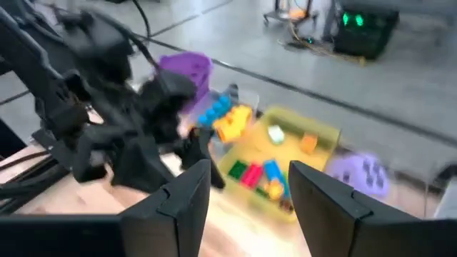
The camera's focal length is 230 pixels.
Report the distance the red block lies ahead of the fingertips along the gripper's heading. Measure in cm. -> 35.6
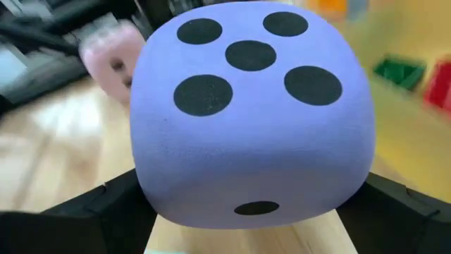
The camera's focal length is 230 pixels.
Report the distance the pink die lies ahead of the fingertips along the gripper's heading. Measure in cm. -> 20.4
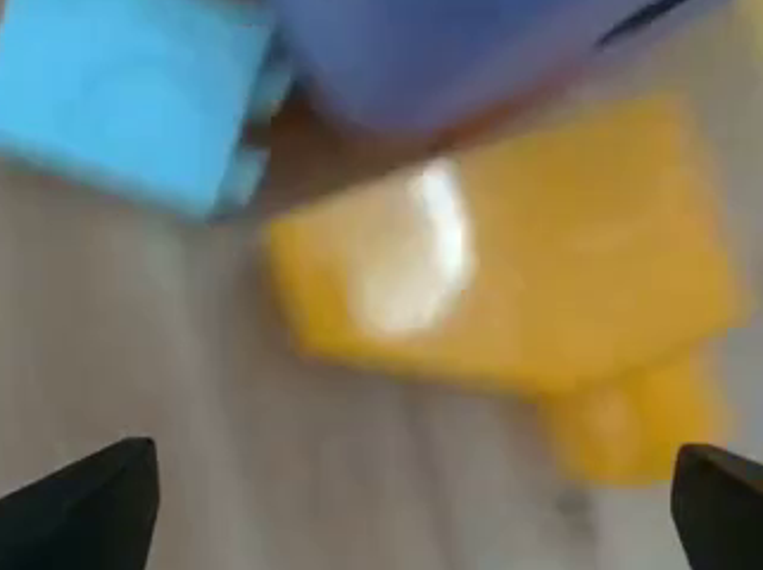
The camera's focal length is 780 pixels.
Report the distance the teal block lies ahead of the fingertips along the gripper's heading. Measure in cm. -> 2.7
